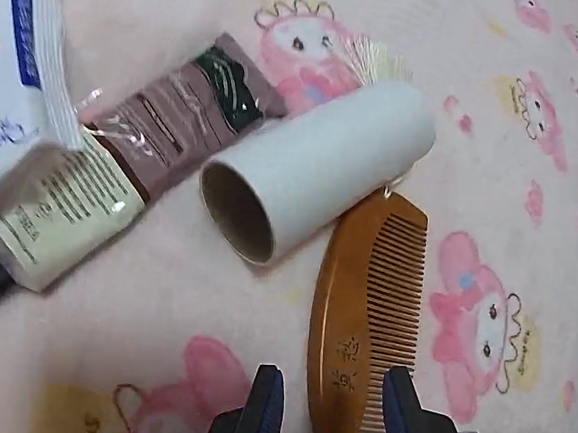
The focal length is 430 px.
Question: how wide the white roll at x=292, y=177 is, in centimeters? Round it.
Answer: Approx. 4 cm

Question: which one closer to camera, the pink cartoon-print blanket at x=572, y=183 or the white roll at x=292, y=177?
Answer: The white roll

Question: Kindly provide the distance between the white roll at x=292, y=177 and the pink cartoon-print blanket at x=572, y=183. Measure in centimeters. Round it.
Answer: Approx. 28 cm

